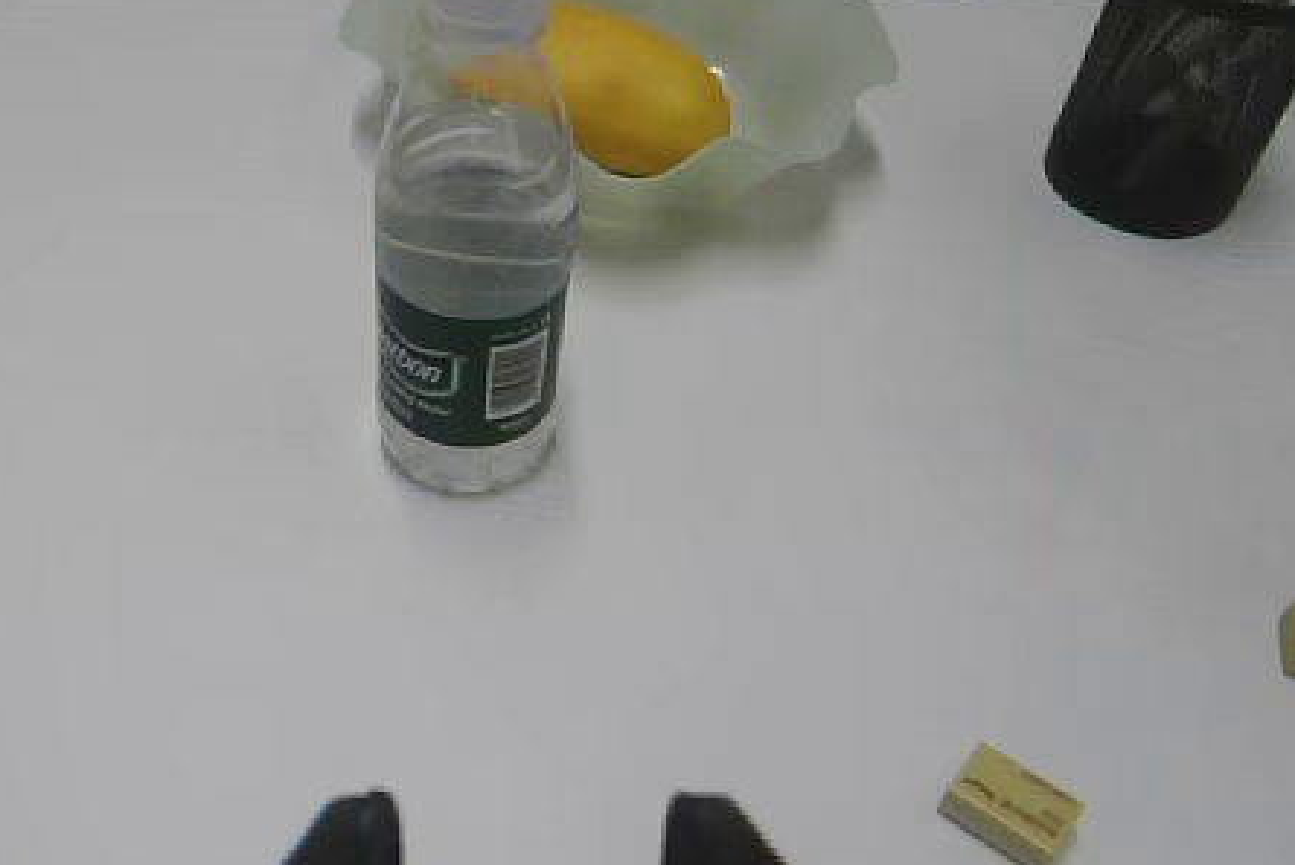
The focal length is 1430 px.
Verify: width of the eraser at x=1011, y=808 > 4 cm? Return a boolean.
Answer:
false
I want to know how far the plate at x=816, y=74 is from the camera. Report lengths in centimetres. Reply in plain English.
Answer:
Measured from the camera, the plate at x=816, y=74 is 60 cm away.
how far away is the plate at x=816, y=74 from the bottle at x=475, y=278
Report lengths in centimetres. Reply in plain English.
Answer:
distance from the bottle at x=475, y=278 to the plate at x=816, y=74 is roughly 27 cm
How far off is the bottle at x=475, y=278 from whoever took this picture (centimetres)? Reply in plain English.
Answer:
Looking through the camera, the bottle at x=475, y=278 is about 40 cm away.
